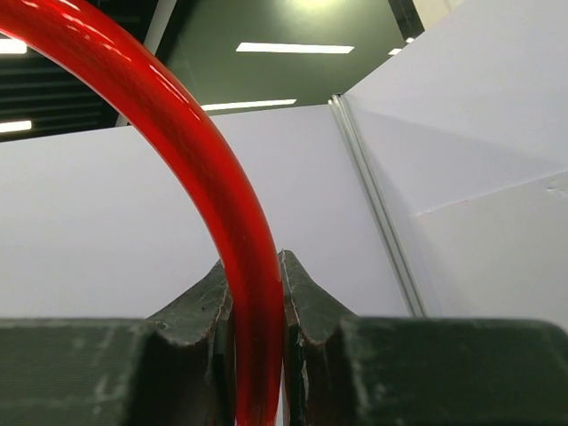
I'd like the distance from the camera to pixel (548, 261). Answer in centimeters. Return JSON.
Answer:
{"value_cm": 69.3}
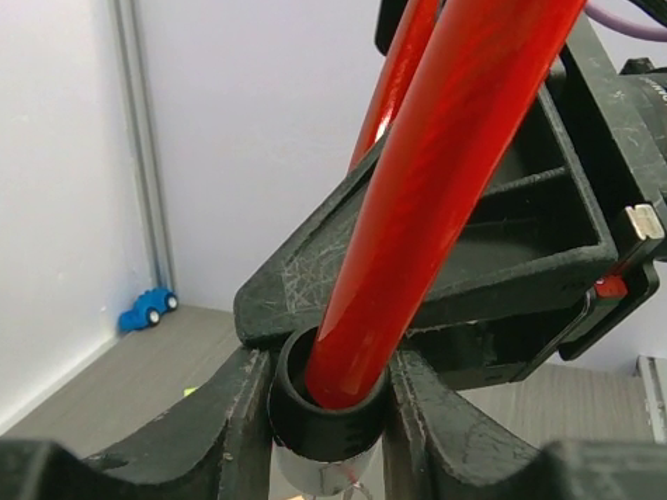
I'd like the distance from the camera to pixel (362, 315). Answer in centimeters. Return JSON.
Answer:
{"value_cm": 9.3}
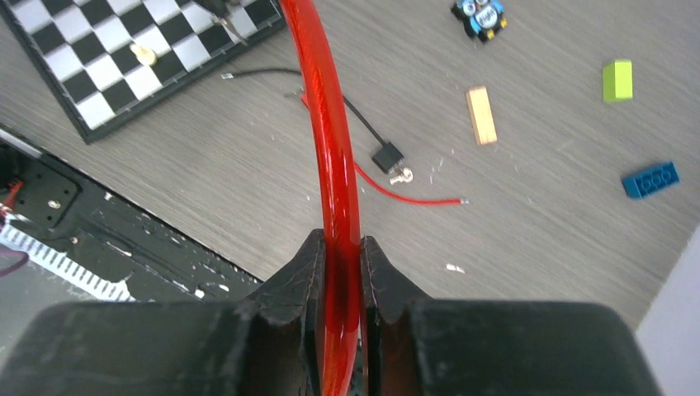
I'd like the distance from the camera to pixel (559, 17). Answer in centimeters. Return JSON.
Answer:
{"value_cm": 51.1}
